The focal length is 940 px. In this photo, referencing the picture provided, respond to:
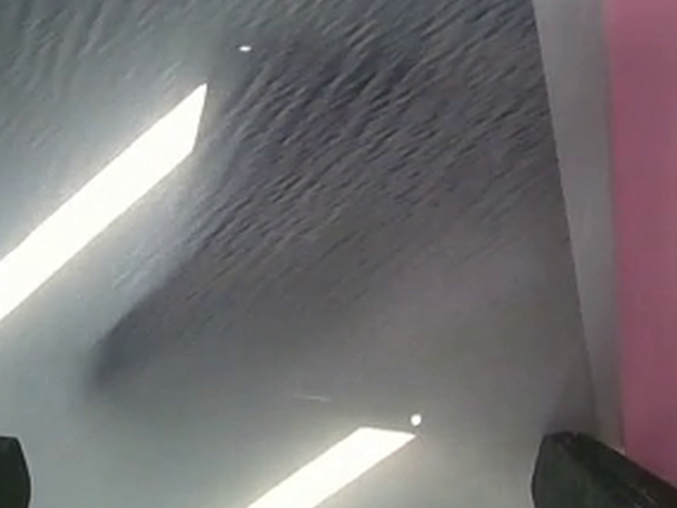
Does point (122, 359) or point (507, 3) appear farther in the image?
point (122, 359)

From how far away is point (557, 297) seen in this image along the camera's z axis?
0.497ft

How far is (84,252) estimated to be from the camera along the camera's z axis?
16.0cm

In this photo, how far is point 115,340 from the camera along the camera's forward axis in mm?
163

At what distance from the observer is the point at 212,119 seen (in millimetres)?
151

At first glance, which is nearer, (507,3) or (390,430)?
(507,3)

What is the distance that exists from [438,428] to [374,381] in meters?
0.014

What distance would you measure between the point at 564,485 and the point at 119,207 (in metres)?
0.084

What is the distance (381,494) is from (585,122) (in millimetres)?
73

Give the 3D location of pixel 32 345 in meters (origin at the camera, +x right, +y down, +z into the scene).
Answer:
(-0.055, 0.017, 0.166)

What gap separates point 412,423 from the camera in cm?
16.1

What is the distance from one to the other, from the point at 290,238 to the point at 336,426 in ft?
0.114

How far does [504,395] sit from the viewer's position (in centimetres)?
15.8

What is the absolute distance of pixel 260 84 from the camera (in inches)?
5.83

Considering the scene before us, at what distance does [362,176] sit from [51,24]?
0.055 m

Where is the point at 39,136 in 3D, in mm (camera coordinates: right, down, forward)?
(-49, -19, 155)

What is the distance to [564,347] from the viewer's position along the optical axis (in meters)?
0.154

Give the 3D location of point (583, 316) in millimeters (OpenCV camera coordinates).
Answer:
(40, 10, 152)

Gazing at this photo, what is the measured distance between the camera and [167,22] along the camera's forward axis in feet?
0.483
